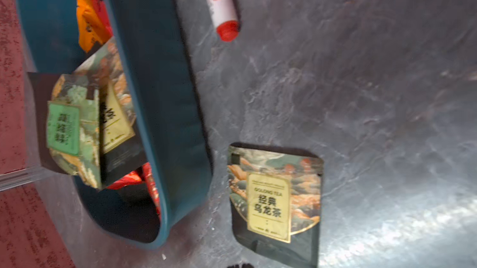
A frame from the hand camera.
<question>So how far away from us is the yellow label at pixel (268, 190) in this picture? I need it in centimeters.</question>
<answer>Close to 17.1 centimeters.</answer>
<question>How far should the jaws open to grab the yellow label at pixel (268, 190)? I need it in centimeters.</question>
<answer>I'd put it at 3.6 centimeters.</answer>
